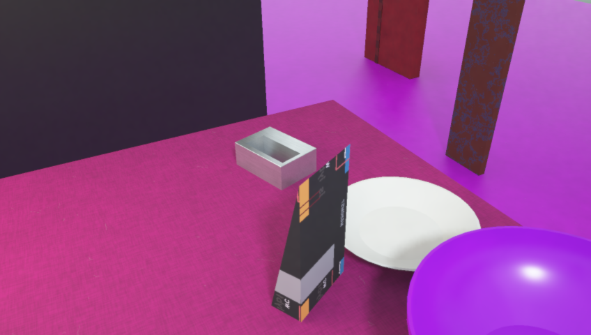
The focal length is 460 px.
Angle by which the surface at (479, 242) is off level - 75 degrees
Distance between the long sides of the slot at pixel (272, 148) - 3 centimeters
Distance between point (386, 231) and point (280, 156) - 20 centimeters
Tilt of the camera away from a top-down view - 58 degrees
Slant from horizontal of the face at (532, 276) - 42 degrees
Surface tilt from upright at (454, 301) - 50 degrees
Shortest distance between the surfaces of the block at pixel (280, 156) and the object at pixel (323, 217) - 14 centimeters
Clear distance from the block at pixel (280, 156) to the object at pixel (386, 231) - 8 centimeters
